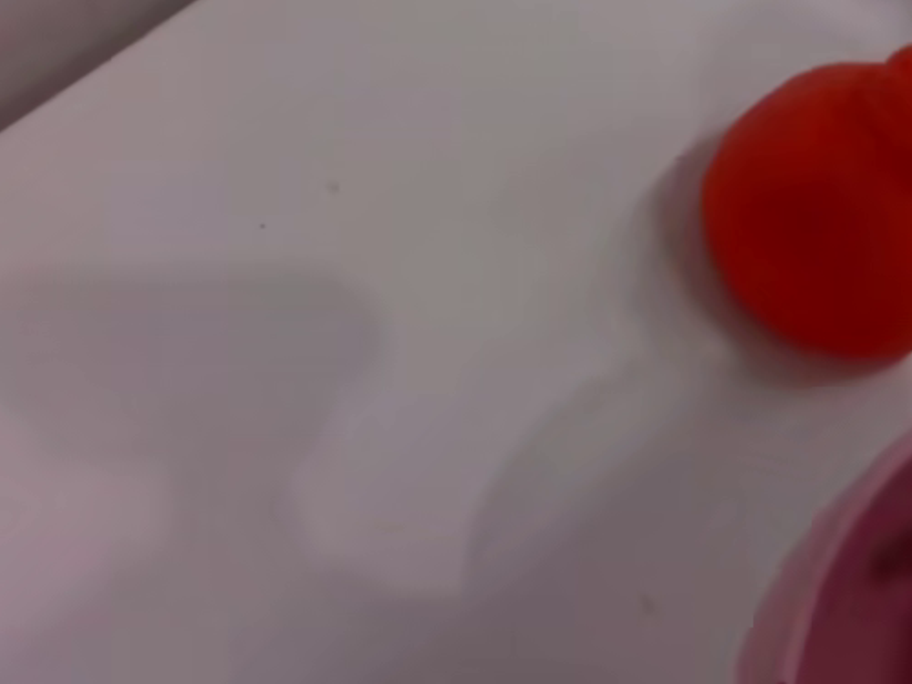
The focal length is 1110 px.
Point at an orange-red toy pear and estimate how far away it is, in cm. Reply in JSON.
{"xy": [860, 221], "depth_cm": 28.7}
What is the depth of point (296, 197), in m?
0.322
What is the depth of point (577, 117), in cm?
34.1
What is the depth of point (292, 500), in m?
0.285
